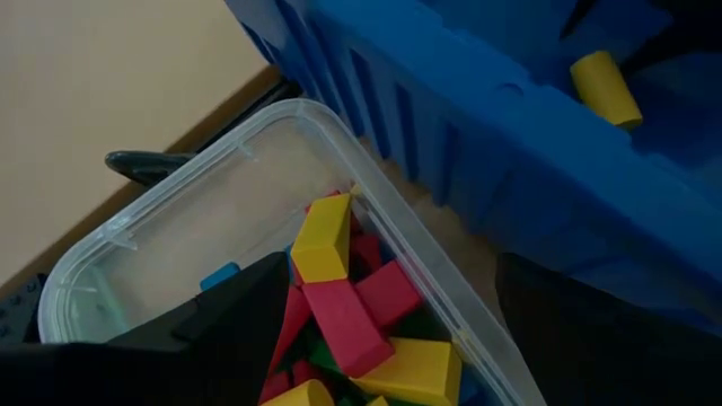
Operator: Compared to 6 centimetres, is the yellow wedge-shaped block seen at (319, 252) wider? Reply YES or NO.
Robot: NO
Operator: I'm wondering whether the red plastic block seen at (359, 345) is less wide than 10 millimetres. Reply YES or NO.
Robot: NO
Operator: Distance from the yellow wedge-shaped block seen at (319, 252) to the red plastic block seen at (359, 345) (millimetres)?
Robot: Somewhere around 57 millimetres.
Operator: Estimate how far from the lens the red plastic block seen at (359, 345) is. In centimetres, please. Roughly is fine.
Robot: Roughly 20 centimetres from the viewpoint.
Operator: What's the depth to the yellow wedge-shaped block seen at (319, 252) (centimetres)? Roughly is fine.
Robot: The yellow wedge-shaped block seen at (319, 252) sits about 21 centimetres away.
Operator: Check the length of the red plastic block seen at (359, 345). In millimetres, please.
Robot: I'd put the red plastic block seen at (359, 345) at 59 millimetres.
